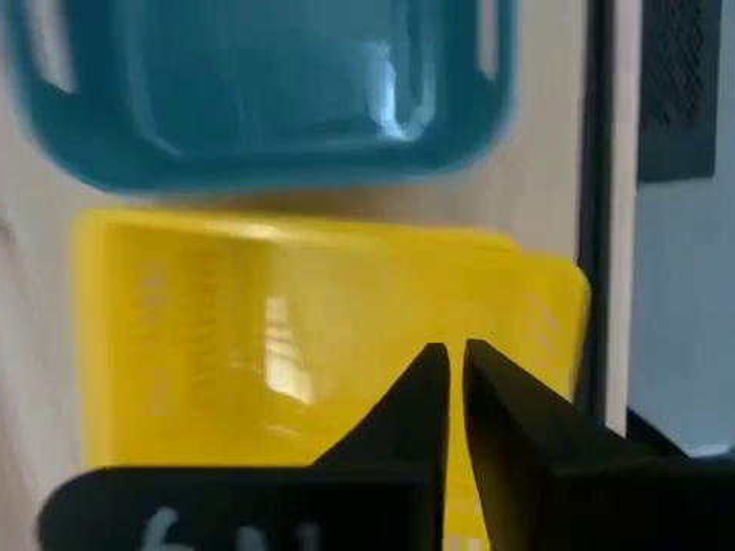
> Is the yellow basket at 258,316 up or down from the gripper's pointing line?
It's down in the gripper's frame.
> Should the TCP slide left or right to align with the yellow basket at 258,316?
Left!
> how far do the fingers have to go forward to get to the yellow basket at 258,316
121 mm more.
